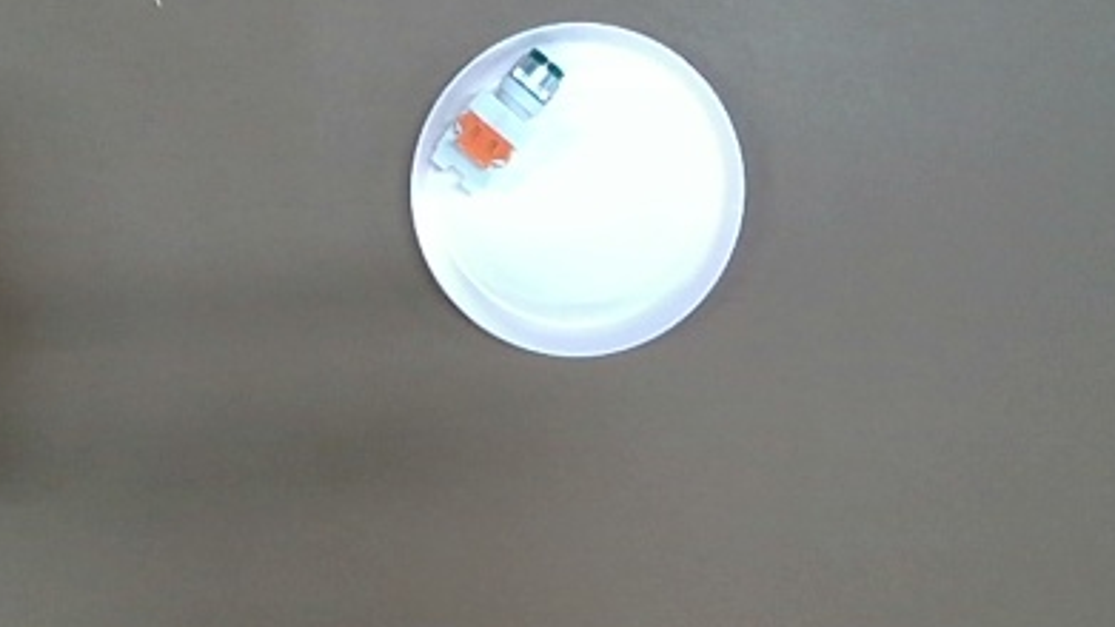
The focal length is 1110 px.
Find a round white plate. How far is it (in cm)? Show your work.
Location: (586, 209)
Edges: (459, 73), (695, 309)
Size in pixels = sqrt((695 - 459)^2 + (309 - 73)^2) = 334 px
Actual size ≈ 18.6 cm
Depth = focal length * actual size / size in pixels = 1110 * 18.6 / 334 = 61.8 cm
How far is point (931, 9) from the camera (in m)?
0.61
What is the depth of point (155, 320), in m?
0.64
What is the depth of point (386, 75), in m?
0.62
